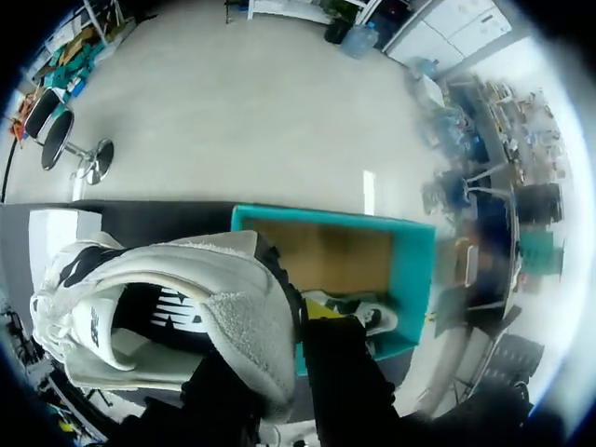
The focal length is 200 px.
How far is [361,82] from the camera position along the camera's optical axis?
4.634 ft

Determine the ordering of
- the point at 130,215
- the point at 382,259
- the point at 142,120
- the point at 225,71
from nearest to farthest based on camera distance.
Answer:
the point at 130,215 → the point at 382,259 → the point at 142,120 → the point at 225,71

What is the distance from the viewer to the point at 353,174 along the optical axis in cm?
130.9

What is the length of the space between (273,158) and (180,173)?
60.6 centimetres

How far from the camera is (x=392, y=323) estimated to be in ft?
1.144

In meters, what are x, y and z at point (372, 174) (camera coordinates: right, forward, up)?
(0.605, 1.347, 0.382)

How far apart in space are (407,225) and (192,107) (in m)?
1.495

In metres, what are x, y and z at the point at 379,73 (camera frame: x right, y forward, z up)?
(0.938, 1.473, 1.634)

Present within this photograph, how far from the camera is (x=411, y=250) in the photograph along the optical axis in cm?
40.9

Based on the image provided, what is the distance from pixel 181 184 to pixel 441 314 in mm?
2653

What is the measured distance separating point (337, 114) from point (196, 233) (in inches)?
54.68

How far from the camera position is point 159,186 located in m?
0.998

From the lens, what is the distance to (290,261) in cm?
42.5

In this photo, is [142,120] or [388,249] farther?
[142,120]

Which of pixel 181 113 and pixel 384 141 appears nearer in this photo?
pixel 181 113

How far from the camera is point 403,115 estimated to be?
1.488 metres

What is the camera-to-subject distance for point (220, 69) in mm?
1157

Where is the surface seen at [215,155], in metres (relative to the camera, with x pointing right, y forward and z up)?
(-0.481, 1.123, 0.447)

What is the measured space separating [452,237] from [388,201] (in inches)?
38.26

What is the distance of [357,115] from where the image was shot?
53.32 inches

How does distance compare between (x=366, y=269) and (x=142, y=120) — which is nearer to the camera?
(x=366, y=269)

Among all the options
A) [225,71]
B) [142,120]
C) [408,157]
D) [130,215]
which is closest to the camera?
[130,215]

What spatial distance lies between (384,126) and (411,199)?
674 millimetres
